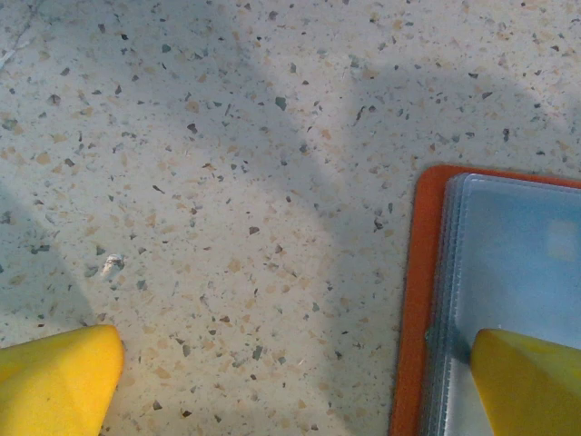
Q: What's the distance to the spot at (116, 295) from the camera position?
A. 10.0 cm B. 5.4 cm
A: A
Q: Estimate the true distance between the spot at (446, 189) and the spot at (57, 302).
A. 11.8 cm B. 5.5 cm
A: A
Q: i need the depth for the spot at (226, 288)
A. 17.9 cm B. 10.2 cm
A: B
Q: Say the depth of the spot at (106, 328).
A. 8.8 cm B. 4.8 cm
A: A
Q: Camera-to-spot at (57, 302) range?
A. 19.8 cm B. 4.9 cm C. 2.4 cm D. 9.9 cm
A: D
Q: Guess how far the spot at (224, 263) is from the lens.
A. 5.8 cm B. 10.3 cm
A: B
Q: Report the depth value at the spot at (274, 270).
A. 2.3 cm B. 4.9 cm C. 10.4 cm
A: C
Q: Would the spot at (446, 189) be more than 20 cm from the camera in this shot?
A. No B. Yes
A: A
